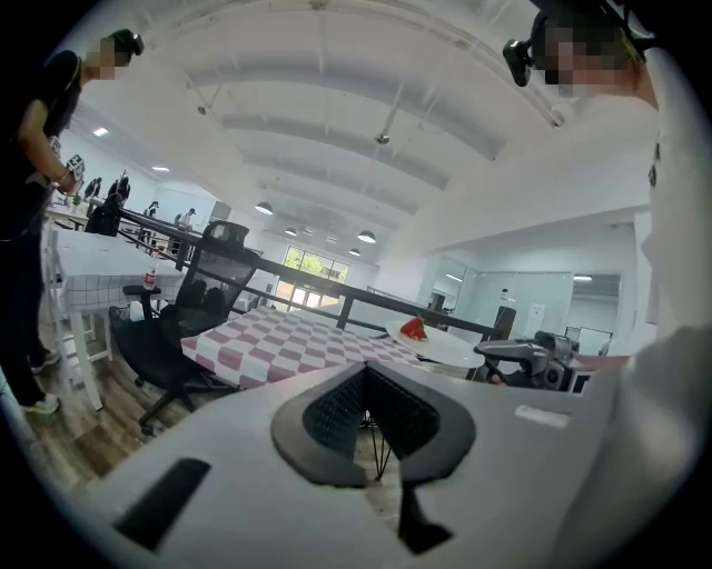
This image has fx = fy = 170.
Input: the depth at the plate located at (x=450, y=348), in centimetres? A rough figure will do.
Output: about 22 centimetres
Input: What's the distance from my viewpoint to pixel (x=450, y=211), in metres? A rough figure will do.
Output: about 3.11 metres
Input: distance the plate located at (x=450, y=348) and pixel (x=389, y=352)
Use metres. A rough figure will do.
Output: about 0.82 metres
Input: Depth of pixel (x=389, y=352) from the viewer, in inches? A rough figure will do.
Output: about 38 inches
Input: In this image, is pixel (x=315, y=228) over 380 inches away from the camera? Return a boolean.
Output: false
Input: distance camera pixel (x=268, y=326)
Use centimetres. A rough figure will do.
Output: about 79 centimetres
